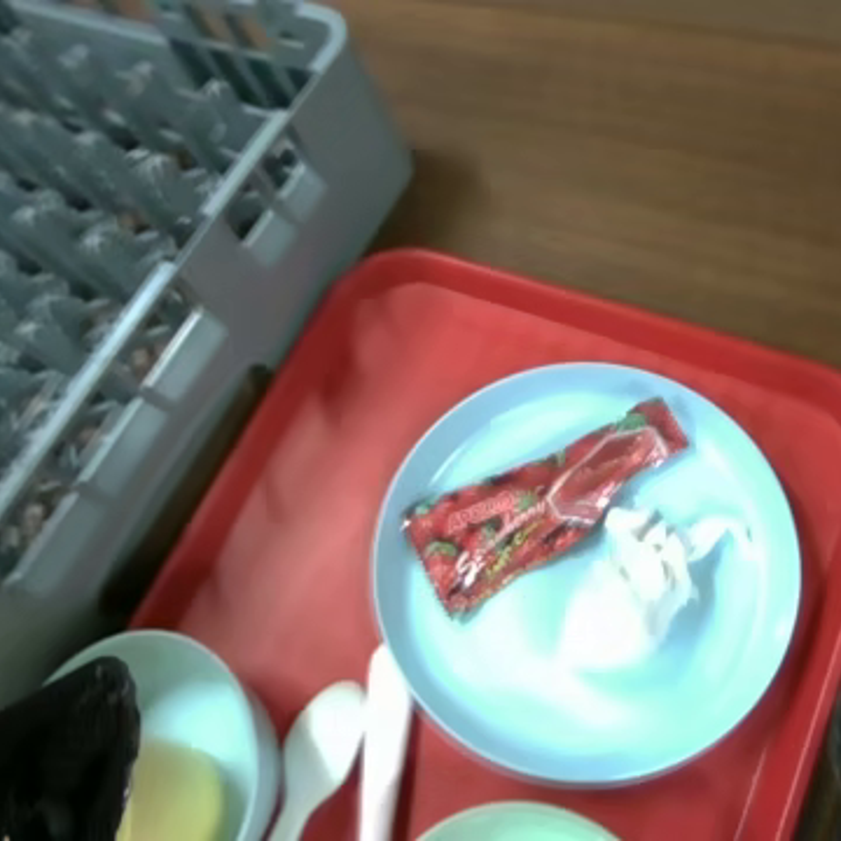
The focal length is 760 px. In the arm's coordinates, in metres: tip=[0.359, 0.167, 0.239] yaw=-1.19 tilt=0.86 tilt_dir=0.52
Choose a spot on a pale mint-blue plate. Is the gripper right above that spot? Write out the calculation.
Pale mint-blue plate: at (575, 727)
Spot straight below the gripper: (579, 741)
Error right in the image ≈ -0.002 m
Error up in the image ≈ 0.006 m
Image right, in the arm's axes = (cos(yaw), sin(yaw)) = (cos(-1.19), sin(-1.19)) = (0.372, -0.928)
Image up, in the arm's axes = (-sin(yaw), cos(yaw)) = (0.928, 0.372)
Move = error right × image right + error up × image up = -0.002 × (0.372, -0.928) + 0.006 × (0.928, 0.372) = (0.005, 0.004) m
New position = tip + move = (0.359, 0.167) + (0.005, 0.004) = (0.364, 0.171) m
Distance to move = √(0.005² + 0.004²) = 0.006 m
Lined up (within 0.02 m)? 0.006 < 0.02, so yes
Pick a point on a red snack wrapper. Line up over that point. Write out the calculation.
Red snack wrapper: at (503, 524)
Spot straight below the gripper: (579, 741)
Error right in the image ≈ -0.032 m
Error up in the image ≈ 0.093 m
Image right, in the arm's axes = (cos(yaw), sin(yaw)) = (cos(-1.19), sin(-1.19)) = (0.372, -0.928)
Image up, in the arm's axes = (-sin(yaw), cos(yaw)) = (0.928, 0.372)
Move = error right × image right + error up × image up = -0.032 × (0.372, -0.928) + 0.093 × (0.928, 0.372) = (0.074, 0.064) m
New position = tip + move = (0.359, 0.167) + (0.074, 0.064) = (0.433, 0.231) m
Distance to move = √(0.074² + 0.064²) = 0.098 m
Lined up before the move (within 0.02 m)? 0.098 ≥ 0.02, so no
